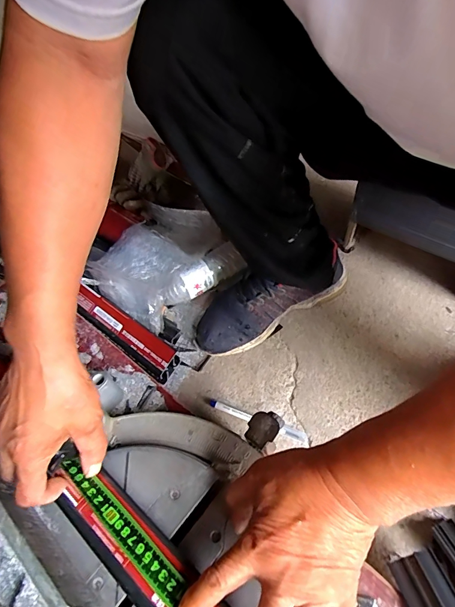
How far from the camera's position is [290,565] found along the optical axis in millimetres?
271

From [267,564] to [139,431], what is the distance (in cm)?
21.5

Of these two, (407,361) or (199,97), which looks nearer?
(199,97)

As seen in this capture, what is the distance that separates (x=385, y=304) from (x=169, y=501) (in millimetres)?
463

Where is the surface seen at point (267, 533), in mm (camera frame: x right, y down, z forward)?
(31, 177, 282)

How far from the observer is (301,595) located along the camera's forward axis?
26.7 centimetres

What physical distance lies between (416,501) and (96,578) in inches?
11.50

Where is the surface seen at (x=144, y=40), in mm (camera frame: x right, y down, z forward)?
(-58, -185, 257)

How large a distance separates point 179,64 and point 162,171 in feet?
1.472

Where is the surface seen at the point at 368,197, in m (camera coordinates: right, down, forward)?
(0.231, -0.172, 0.601)

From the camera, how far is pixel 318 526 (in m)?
0.273

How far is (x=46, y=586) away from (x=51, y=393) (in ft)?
0.485

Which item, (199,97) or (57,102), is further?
(199,97)

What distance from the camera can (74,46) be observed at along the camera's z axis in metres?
0.242

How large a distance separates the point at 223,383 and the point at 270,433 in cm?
17.2

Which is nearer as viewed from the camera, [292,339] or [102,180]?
[102,180]

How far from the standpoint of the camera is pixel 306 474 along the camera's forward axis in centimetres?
28.5

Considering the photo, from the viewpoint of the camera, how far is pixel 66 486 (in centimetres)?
36.0

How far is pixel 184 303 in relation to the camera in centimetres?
66.2

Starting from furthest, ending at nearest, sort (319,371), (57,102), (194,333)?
(194,333) → (319,371) → (57,102)

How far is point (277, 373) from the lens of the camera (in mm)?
567

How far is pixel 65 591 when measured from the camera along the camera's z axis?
29.2 cm

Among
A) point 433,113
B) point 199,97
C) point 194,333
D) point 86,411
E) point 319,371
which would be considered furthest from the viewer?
point 194,333
